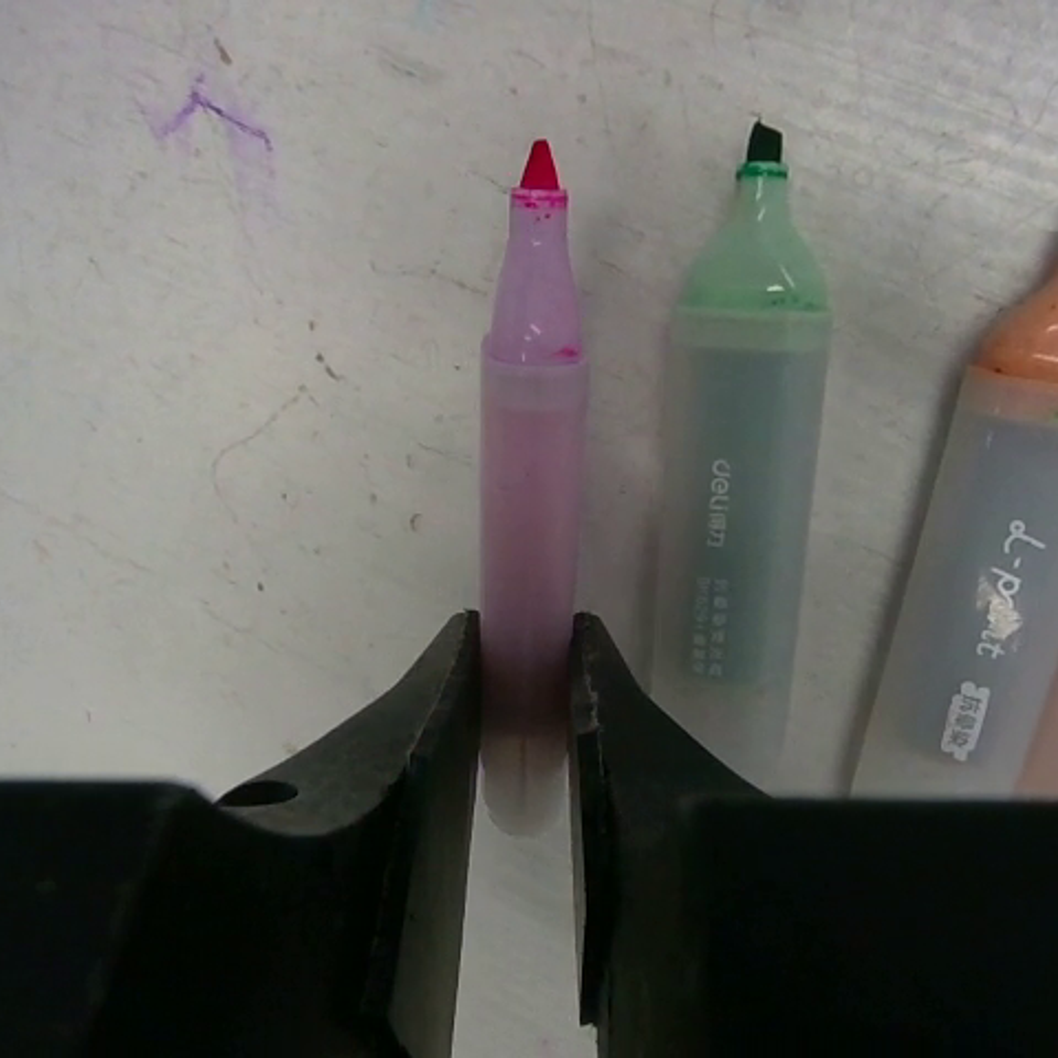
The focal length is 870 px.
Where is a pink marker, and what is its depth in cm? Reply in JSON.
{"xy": [532, 362], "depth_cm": 10.8}
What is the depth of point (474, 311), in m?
0.151
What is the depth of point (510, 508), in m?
0.117
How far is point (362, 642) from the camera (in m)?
0.179
